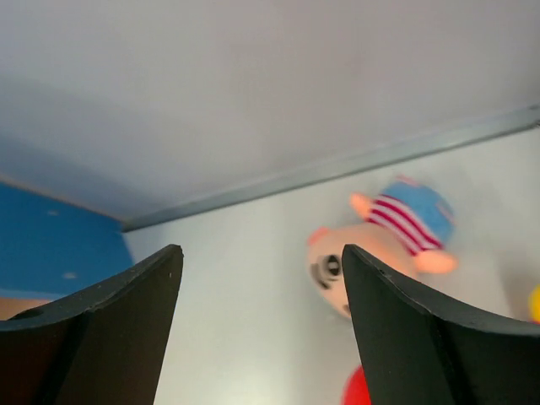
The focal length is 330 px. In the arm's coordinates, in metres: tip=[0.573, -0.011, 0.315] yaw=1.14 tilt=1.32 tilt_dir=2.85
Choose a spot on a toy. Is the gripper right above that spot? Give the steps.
Toy: pixel (406, 229)
Spot straight below the gripper: (377, 310)
Offset right in the picture ≈ 0.051 m
Offset up in the picture ≈ 0.067 m
Picture right, in the arm's axes = (cos(yaw), sin(yaw)) = (cos(1.14), sin(1.14)) = (0.418, 0.909)
Picture up, in the arm's axes = (-sin(yaw), cos(yaw)) = (-0.909, 0.418)
Move = offset right · picture right + offset up · picture up = 0.051 · (0.418, 0.909) + 0.067 · (-0.909, 0.418) = (-0.040, 0.074) m
New position = tip + move = (0.573, -0.011) + (-0.040, 0.074) = (0.533, 0.063) m
Length of the move = √((-0.040)² + 0.074²) = 0.084 m
Lined up (within 0.02 m)? 0.084 ≥ 0.02, so no
